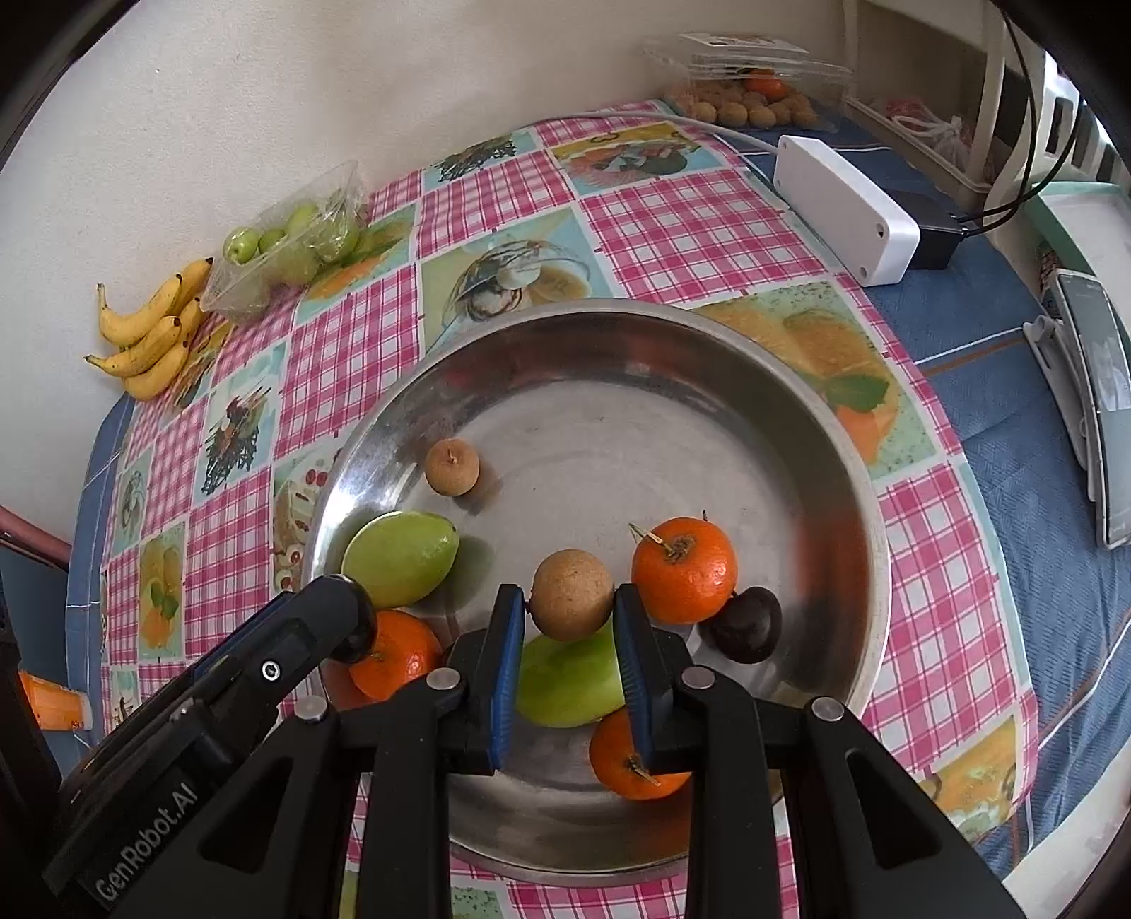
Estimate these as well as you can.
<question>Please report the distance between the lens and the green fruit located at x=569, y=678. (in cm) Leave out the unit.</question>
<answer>13</answer>
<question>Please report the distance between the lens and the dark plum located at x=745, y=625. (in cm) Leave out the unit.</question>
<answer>13</answer>
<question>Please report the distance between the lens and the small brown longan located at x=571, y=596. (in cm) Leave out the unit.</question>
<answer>11</answer>
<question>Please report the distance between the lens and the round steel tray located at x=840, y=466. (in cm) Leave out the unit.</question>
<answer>13</answer>
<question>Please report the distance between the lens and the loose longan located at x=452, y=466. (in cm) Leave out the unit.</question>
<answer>18</answer>
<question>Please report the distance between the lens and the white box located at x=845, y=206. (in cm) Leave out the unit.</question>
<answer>17</answer>
